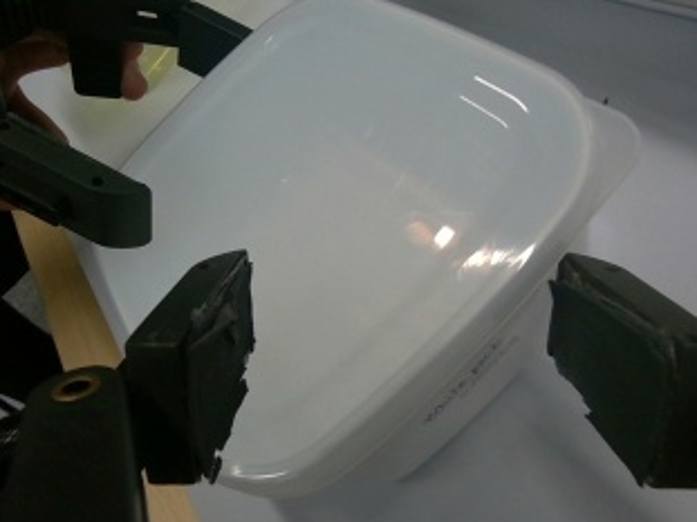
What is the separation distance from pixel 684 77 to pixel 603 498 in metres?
0.14

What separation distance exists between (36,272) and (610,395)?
29.9cm

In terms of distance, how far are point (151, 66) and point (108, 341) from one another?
0.594 feet

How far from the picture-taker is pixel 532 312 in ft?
0.48

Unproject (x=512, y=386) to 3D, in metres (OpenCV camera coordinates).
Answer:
(0.048, 0.037, 0.141)

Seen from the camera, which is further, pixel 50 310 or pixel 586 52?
pixel 50 310

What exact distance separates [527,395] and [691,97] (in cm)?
11.0

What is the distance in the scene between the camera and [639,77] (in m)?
0.17

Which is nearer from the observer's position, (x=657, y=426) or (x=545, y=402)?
(x=657, y=426)

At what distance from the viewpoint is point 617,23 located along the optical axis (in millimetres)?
178

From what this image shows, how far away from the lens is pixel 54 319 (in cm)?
25.5

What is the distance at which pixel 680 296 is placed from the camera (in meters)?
0.13

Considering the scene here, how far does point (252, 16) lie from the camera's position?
11.67 inches

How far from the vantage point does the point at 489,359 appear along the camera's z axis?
14.7cm

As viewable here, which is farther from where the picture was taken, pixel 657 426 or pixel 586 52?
pixel 586 52

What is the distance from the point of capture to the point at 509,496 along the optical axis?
5.11 inches

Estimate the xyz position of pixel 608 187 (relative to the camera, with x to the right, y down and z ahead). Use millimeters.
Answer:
(82, -23, 150)

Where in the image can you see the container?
(368, 213)
